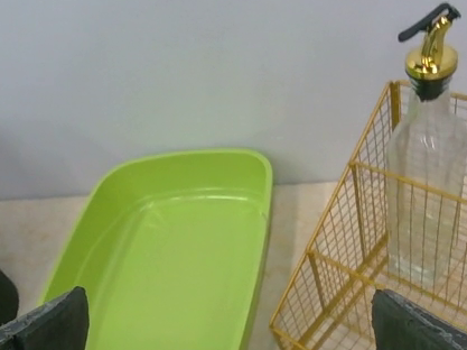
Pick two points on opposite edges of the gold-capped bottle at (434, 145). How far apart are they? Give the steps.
Actual span ~ 5.8 cm
Edges: (391, 141), (466, 148)
Apparent span = sqrt((466 - 391)**2 + (148 - 141)**2) = 75 px
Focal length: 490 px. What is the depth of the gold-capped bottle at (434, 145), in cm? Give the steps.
Distance from the camera = focal length * actual span / apparent span = 490 * 5.8 / 75 = 37.9 cm
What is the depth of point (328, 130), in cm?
63.5
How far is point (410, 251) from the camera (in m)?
0.486
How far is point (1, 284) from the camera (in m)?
0.698
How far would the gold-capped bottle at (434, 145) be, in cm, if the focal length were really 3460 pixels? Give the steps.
Distance from the camera = focal length * actual span / apparent span = 3460 * 5.8 / 75 = 267.6 cm
